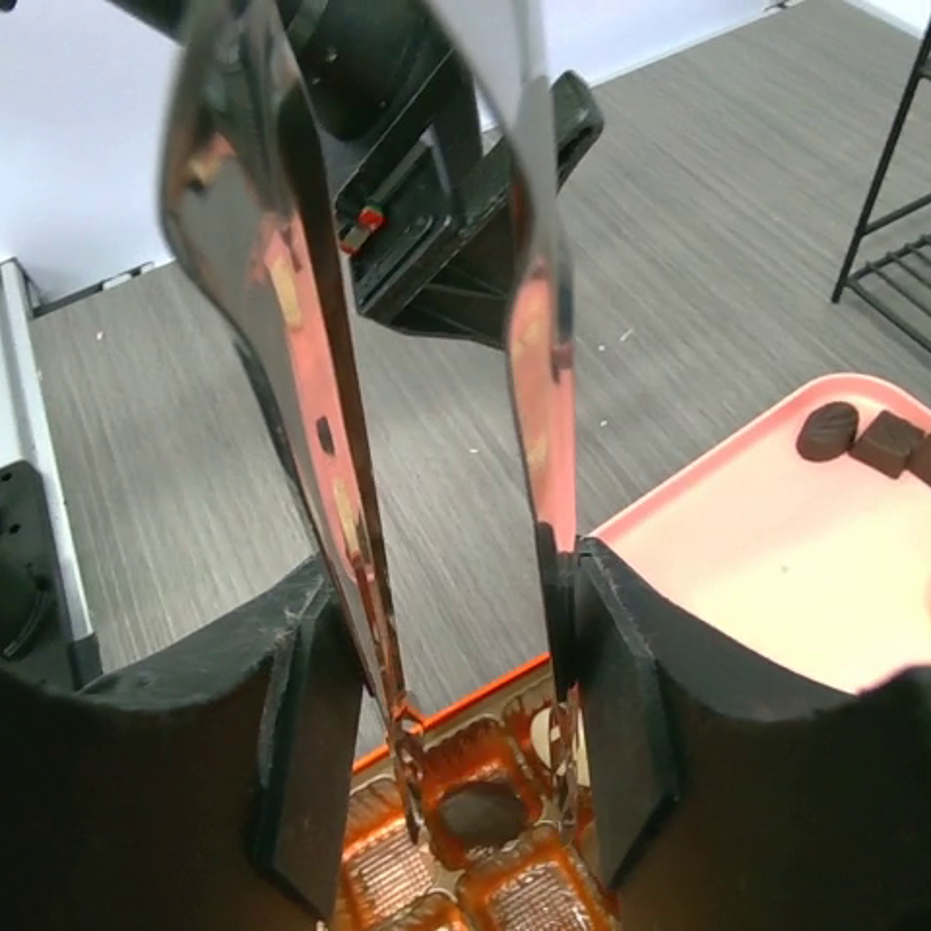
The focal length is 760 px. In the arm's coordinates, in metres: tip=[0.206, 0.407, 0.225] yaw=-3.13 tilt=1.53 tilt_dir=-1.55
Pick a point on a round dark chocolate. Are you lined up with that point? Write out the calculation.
Round dark chocolate: pixel (483, 809)
Going straight down, the gripper lands at: (536, 806)
Error right in the picture ≈ -0.022 m
Error up in the picture ≈ -0.001 m
Picture right, in the arm's axes = (cos(yaw), sin(yaw)) = (cos(-3.13), sin(-3.13)) = (-1.000, -0.012)
Picture up, in the arm's axes = (-sin(yaw), cos(yaw)) = (0.012, -1.000)
Move = error right · picture right + error up · picture up = -0.022 · (-1.000, -0.012) + (-0.001) · (0.012, -1.000) = (0.022, 0.001) m
New position = tip + move = (0.206, 0.407) + (0.022, 0.001) = (0.228, 0.408) m
Length of the move = √(0.022² + 0.001²) = 0.022 m
Lined up (within 0.02 m)? 0.022 ≥ 0.02, so no
